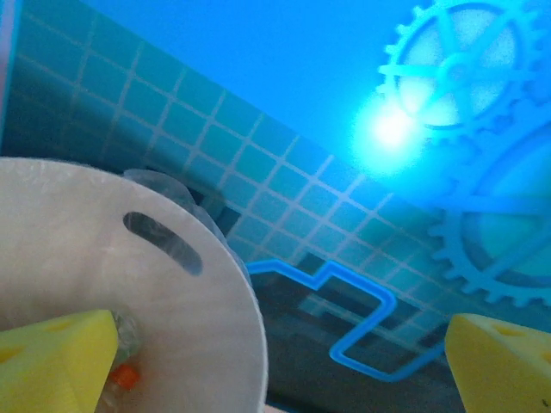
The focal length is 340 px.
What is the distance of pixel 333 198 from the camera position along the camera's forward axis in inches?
13.45

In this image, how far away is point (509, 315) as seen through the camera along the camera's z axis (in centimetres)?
42.2

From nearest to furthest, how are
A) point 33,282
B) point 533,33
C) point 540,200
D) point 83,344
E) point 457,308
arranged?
1. point 83,344
2. point 533,33
3. point 33,282
4. point 540,200
5. point 457,308

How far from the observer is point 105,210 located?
300 millimetres

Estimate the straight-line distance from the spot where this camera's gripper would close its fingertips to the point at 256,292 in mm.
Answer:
335

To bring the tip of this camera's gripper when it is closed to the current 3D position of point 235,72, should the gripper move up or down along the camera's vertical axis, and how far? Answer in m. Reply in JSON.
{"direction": "up", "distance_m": 0.146}

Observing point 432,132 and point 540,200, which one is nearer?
point 432,132

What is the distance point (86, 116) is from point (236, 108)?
13.9 centimetres

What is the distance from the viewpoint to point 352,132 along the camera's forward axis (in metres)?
0.303

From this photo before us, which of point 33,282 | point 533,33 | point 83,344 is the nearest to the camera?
point 83,344

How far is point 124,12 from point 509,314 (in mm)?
531

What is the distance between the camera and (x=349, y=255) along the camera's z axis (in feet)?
1.250

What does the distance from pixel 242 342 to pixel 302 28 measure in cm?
24.7

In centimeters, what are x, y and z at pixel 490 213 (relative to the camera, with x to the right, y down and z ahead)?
(22.2, 0.8, 34.3)

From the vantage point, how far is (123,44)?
270mm

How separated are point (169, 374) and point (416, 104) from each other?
339 millimetres

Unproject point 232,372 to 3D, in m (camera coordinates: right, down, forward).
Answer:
(-0.033, 0.128, 0.256)

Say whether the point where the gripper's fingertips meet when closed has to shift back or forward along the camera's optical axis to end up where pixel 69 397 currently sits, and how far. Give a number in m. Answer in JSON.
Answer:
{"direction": "back", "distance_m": 0.017}

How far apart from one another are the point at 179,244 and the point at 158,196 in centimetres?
5.0

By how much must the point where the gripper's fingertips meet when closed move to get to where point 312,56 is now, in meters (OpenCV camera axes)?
(0.029, -0.155, 0.177)

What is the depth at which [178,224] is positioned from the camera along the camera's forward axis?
305 mm

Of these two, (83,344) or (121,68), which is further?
(121,68)

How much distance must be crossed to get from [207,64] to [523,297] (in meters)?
0.443

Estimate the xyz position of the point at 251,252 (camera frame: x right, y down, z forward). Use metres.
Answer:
(-0.027, 0.053, 0.385)

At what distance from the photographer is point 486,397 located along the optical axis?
0.075 m

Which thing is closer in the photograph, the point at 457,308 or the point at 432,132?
the point at 432,132

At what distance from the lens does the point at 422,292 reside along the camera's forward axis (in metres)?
0.408
